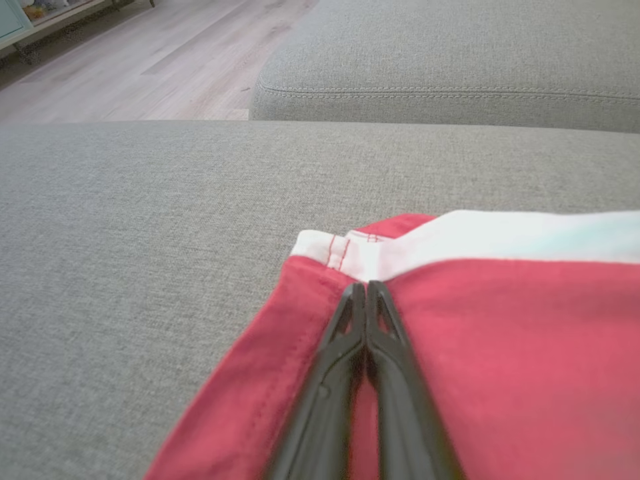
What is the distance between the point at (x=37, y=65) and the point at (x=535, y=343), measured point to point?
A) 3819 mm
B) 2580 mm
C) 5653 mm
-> B)
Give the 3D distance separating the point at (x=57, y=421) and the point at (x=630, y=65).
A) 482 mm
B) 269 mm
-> A)
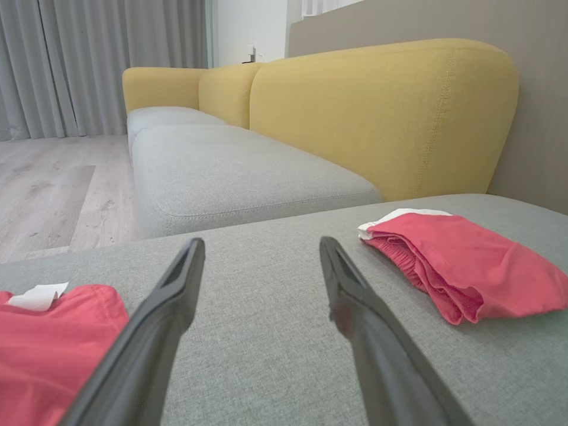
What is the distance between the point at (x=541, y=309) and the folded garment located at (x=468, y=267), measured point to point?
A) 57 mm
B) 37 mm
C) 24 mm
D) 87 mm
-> A)
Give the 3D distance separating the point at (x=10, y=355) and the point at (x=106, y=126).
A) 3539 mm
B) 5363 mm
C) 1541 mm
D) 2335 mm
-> A)
